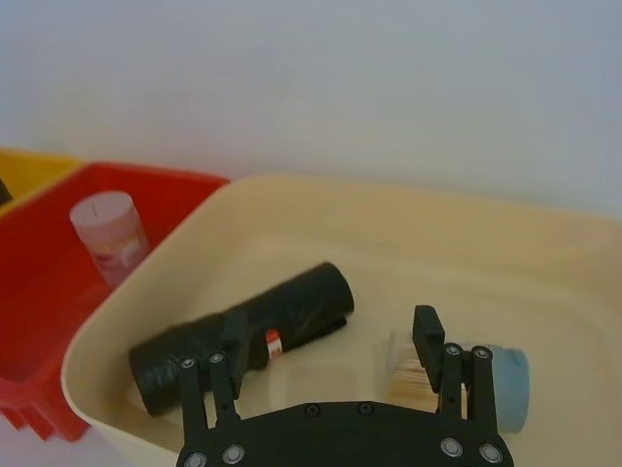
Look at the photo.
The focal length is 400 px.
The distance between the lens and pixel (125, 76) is 433 mm.
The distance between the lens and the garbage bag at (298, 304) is 287 mm.
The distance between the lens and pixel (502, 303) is 320 mm.
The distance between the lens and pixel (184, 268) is 315 mm.
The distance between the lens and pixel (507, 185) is 372 mm.
